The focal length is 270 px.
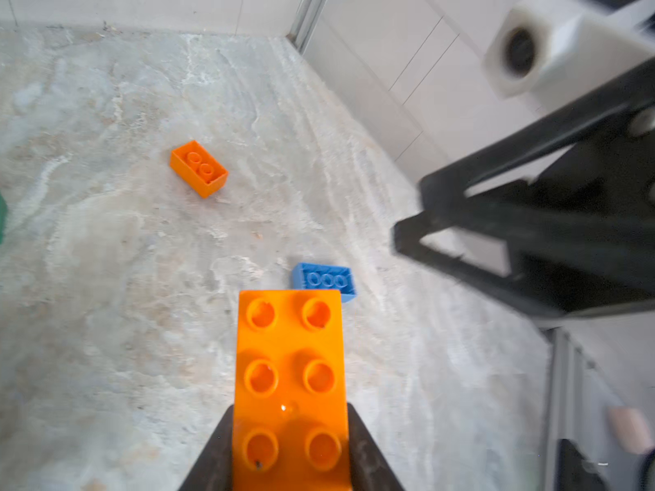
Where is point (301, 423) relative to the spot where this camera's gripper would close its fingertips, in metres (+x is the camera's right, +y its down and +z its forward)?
(0.005, -0.009, -0.020)

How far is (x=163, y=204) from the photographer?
23.8cm

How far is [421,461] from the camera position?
25.8 cm

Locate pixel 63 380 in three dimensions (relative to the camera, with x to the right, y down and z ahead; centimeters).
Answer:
(-16.4, 7.9, 14.7)

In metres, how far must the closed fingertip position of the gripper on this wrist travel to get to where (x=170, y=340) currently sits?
0.145

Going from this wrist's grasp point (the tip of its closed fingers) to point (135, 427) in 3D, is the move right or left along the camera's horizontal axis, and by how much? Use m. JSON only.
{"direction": "left", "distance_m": 0.110}

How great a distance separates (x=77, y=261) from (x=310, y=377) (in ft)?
0.685

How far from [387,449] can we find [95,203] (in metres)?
0.319

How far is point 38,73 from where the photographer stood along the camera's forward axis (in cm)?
23.1

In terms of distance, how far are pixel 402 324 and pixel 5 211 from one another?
1.210ft

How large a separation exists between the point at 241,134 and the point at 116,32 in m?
0.182

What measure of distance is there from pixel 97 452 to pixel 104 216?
0.159 metres

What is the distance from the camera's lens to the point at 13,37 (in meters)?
0.234

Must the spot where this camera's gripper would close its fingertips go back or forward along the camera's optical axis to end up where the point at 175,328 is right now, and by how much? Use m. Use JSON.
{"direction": "forward", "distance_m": 0.104}

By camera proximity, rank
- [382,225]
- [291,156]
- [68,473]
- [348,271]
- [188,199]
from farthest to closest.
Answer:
1. [382,225]
2. [291,156]
3. [348,271]
4. [188,199]
5. [68,473]

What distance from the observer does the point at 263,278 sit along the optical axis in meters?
0.257

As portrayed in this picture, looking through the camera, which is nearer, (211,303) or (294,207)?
(211,303)

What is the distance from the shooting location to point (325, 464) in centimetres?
7.0

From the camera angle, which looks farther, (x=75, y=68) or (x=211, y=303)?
(x=75, y=68)

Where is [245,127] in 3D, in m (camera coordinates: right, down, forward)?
(-0.108, -0.142, 0.348)

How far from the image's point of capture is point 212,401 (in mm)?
187

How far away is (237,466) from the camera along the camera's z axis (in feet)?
0.217

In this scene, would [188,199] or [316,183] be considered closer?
[188,199]

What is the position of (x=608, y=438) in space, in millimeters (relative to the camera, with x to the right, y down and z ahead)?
(398, 260, 442)

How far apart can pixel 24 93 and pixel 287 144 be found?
0.265m

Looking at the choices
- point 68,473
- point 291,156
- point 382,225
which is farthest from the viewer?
point 382,225

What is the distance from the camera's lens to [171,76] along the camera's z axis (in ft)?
1.058
